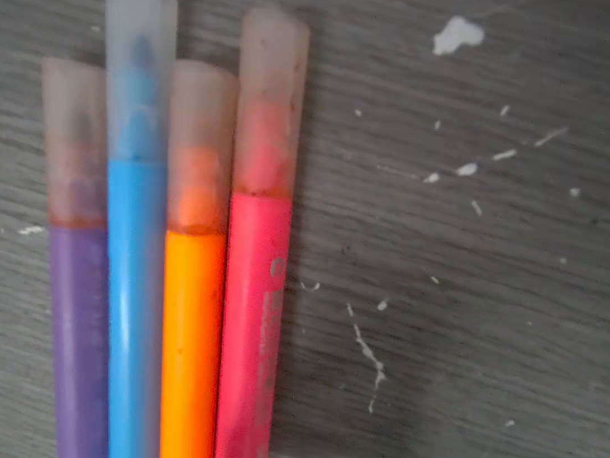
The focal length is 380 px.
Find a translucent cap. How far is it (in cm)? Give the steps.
Location: (72, 83)
Edges: (45, 143), (106, 141)
Apparent span = √((106 - 45)² + (143 - 141)²) = 61 px
Physical span ≈ 1.5 cm
Depth = focal length × physical span / apparent span = 380 × 1.5 / 61 = 9.3 cm
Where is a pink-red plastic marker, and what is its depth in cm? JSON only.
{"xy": [273, 53], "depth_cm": 8.3}
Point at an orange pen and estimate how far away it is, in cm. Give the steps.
Location: (203, 85)
Edges: (165, 288), (223, 292)
Apparent span = √((223 - 165)² + (292 - 288)²) = 58 px
Physical span ≈ 1.4 cm
Depth = focal length × physical span / apparent span = 380 × 1.4 / 58 = 9.2 cm
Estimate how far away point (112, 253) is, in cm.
9.2
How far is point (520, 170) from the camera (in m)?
0.090
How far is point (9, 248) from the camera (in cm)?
11.0
